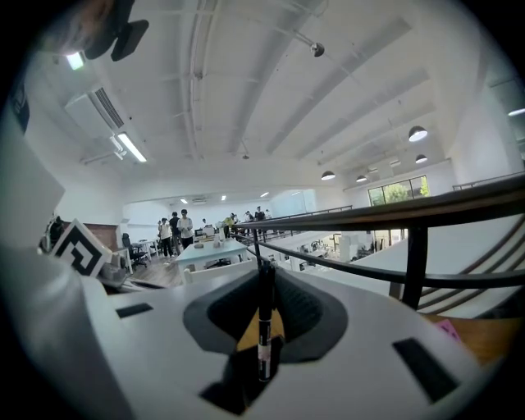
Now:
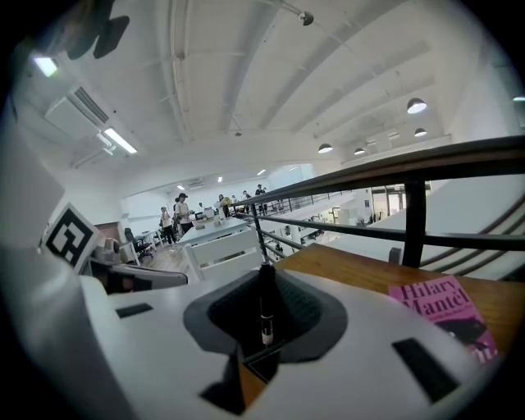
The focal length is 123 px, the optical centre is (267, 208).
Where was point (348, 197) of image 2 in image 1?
hidden
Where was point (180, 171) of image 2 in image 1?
[185, 186]
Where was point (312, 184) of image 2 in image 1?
[314, 221]
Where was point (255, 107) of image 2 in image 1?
[264, 133]
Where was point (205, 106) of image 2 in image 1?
[217, 127]
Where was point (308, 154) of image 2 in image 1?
[312, 180]
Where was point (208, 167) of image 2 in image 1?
[213, 186]
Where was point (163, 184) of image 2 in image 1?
[168, 197]
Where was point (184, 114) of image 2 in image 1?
[196, 132]
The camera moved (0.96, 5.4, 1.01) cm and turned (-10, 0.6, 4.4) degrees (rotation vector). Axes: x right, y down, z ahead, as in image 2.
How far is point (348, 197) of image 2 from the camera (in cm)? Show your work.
In image 1: hidden, so can't triangulate
Depth: about 503.8 cm
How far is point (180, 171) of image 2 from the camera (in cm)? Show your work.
In image 1: (185, 186)
Lens distortion: too large to triangulate
Depth: about 318.0 cm
